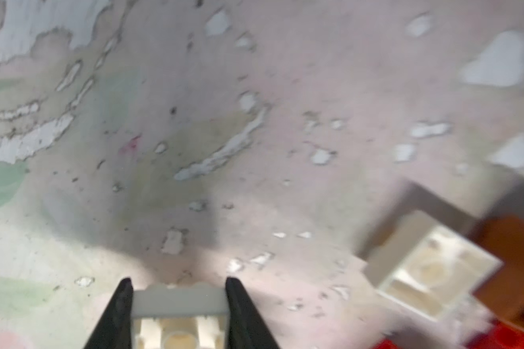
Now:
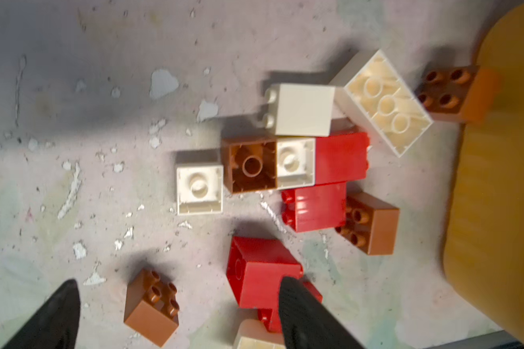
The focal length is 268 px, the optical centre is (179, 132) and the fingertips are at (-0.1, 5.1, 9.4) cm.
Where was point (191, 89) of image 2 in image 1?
out of view
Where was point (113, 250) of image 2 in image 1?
[221, 270]
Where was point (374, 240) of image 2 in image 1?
out of view
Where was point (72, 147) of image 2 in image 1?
[279, 75]
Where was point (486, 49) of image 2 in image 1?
out of view
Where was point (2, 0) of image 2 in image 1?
out of view
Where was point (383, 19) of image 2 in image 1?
out of view
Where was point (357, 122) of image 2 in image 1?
out of view
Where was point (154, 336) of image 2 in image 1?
out of view
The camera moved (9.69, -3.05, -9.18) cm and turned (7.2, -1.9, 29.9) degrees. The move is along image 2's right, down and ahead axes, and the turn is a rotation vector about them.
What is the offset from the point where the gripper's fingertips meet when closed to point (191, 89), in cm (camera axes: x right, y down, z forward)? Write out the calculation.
In image 1: out of view, so can't triangulate
Depth ≈ 18.4 cm
Right of the camera ≈ 0.8 cm
Down from the camera ≈ -2.8 cm
From the fingertips = (right, down, depth) - fingertips = (0.8, -2.8, 18.4) - (-0.1, 5.1, 9.4) = (0.9, -7.9, 9.0) cm
Is that point where the fingertips would close? no
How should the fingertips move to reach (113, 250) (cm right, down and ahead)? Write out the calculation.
In image 1: (221, 270)
Lens distortion: small
Without the rotation = (221, 270) rotated by (-7.2, 1.9, -29.9) degrees = (311, 270)
Parallax in x = 311 - 113 = 198 px
Pixels from centre = 311 - 179 = 132 px
Depth = (focal length * move right - pixels from centre * move ahead) / parallax = (268 * 9.69 - 132 * (-9.18)) / 198 = (2596.92 - (-1211.76)) / 198 = 3808.68 / 198 = 19.2 cm
Right of the camera ≈ -4.7 cm
Down from the camera ≈ 7.8 cm
From the fingertips = (right, down, depth) - fingertips = (-4.7, 7.8, 19.2) - (-0.1, 5.1, 9.4) = (-4.6, 2.7, 9.8) cm
Is that point where the fingertips would close? no
